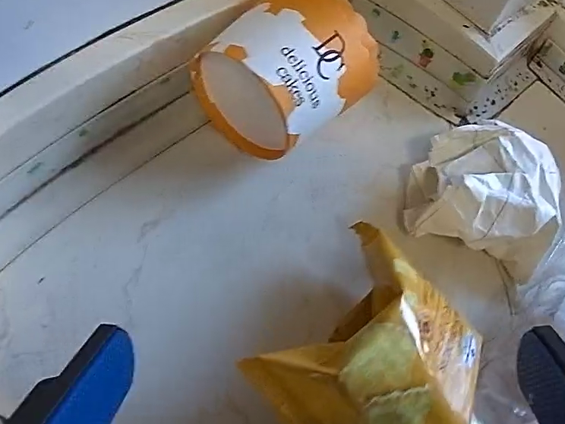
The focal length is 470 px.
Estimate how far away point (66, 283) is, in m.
0.14
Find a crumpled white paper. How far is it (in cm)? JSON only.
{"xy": [481, 178], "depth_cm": 16.5}
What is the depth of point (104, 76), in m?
0.14
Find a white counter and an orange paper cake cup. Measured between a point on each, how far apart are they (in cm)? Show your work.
White counter: at (184, 261), depth: about 15.7 cm
Orange paper cake cup: at (285, 78), depth: about 14.9 cm
Offset in the image plane: about 7.0 cm
Depth offset = 15.7 - 14.9 = 0.8 cm
Straight-line distance = sqrt(offset in the image plane^2 + depth offset^2) = sqrt(7.0^2 + 0.8^2) = 7.0 cm
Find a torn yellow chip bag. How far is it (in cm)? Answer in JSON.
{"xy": [383, 384], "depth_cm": 10.6}
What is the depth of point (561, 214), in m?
0.22
